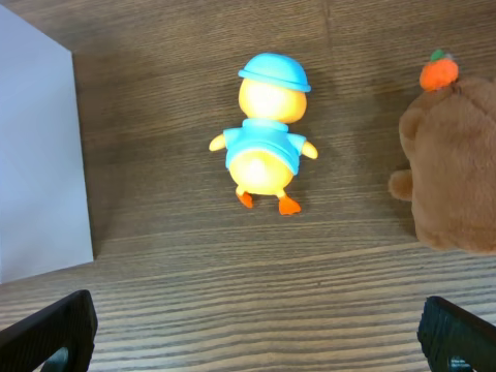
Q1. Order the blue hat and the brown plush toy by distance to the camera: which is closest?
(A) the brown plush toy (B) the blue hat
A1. A

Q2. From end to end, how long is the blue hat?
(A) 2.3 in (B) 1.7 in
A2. B

